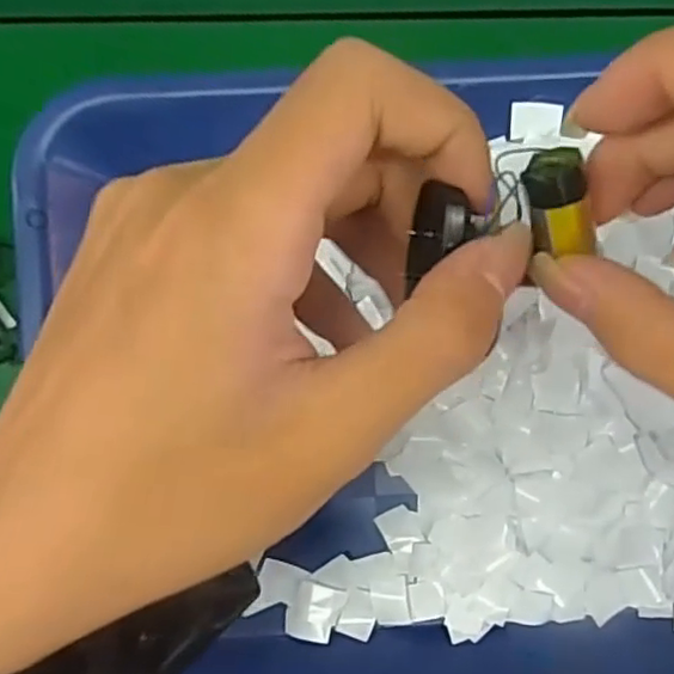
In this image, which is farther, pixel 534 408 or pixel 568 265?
pixel 534 408

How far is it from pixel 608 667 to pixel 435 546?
0.085 m

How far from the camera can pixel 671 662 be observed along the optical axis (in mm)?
258

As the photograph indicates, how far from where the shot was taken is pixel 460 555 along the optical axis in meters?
0.291

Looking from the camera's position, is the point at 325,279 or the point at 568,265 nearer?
the point at 568,265

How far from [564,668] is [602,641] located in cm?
1.9

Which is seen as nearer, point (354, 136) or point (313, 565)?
point (354, 136)

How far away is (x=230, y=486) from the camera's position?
0.147m

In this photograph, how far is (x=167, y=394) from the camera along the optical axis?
0.142 meters

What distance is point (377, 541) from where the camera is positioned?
30.1 centimetres

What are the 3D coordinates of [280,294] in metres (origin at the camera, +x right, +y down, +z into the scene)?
(-0.009, -0.007, 0.141)

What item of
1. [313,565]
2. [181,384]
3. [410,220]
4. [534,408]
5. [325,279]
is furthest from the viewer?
[313,565]

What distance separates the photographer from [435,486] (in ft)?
0.968

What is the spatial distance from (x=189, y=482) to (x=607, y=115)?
111 mm

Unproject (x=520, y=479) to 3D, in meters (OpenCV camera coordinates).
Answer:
(0.075, 0.059, 0.282)

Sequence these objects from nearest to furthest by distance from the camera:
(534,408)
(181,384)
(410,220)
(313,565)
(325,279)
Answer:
(181,384)
(410,220)
(325,279)
(534,408)
(313,565)

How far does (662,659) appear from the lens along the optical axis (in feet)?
0.852

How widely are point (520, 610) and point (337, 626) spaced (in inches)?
2.97

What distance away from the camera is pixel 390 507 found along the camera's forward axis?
0.985ft

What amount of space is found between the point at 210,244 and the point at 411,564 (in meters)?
0.201

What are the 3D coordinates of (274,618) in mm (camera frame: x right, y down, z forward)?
(-22, 117, 309)

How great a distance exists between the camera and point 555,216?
15.9 centimetres

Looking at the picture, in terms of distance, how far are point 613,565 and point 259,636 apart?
0.146 meters
